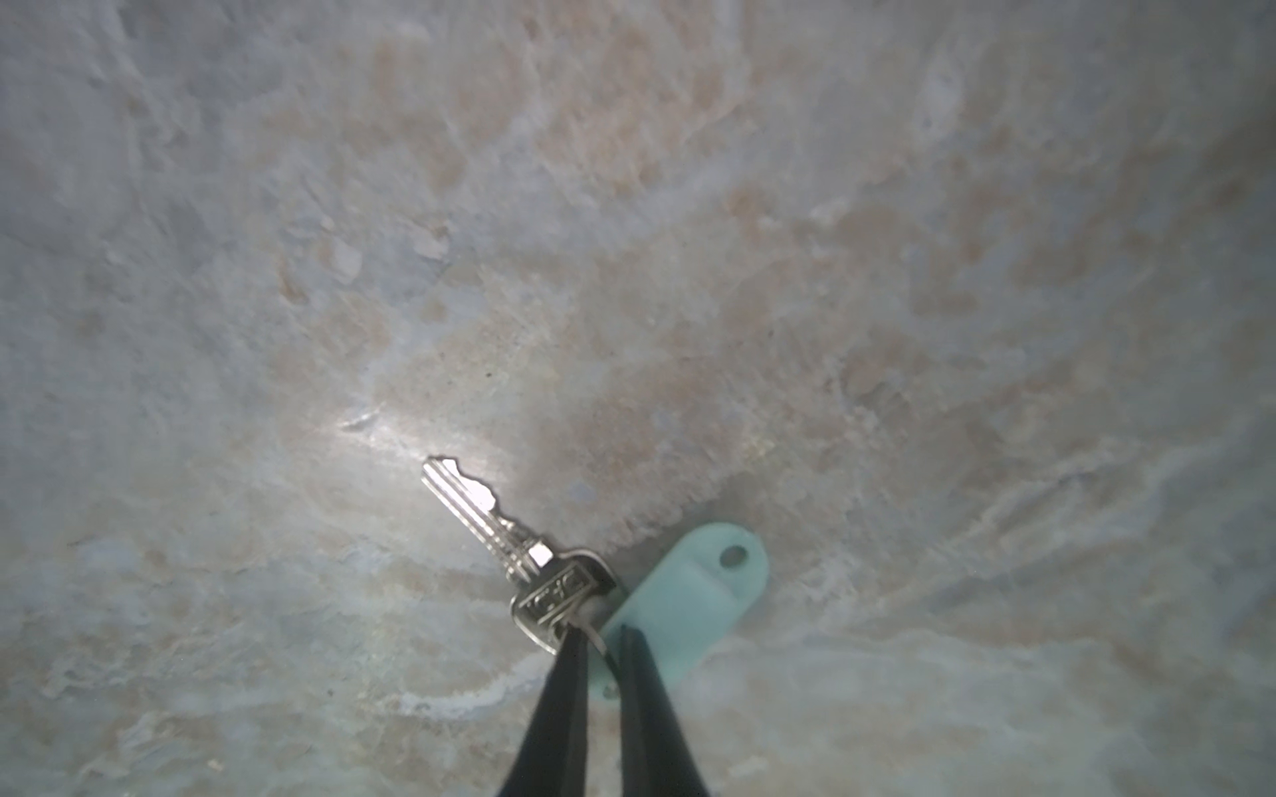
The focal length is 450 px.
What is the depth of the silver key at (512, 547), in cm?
9.5
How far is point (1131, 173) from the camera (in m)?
0.07
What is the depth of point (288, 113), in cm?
7.6
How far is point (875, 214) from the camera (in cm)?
7.7
